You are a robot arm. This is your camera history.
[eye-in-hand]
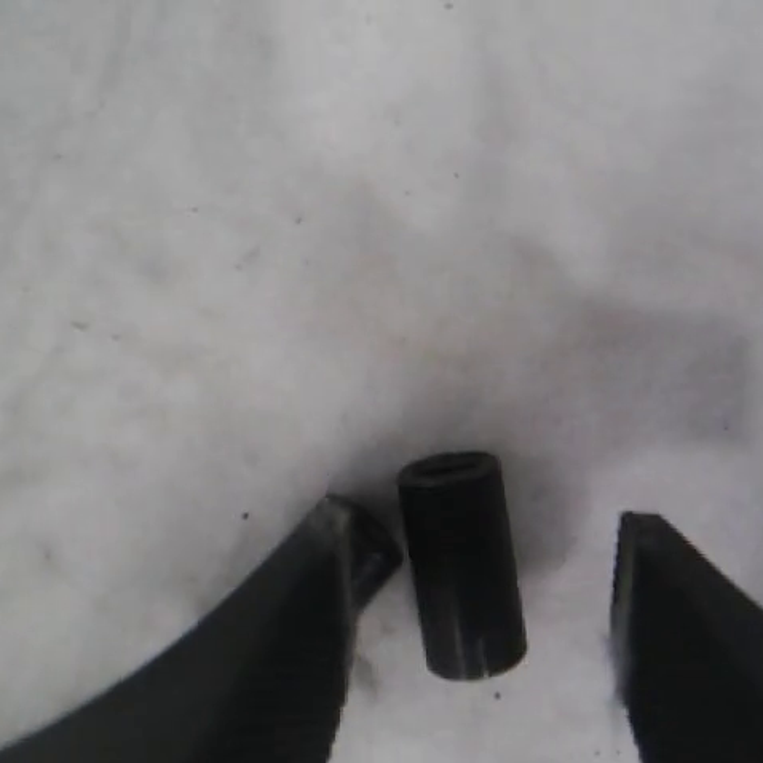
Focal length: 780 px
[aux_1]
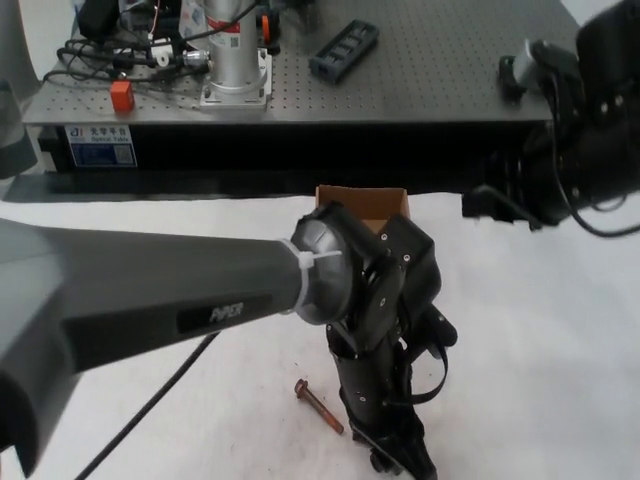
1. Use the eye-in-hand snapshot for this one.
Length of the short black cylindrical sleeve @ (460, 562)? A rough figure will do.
The maximum extent of the short black cylindrical sleeve @ (460, 562) is roughly 0.04 m.
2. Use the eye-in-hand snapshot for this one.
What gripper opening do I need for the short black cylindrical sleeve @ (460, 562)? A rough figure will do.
The short black cylindrical sleeve @ (460, 562) is roughly 0.02 m across.
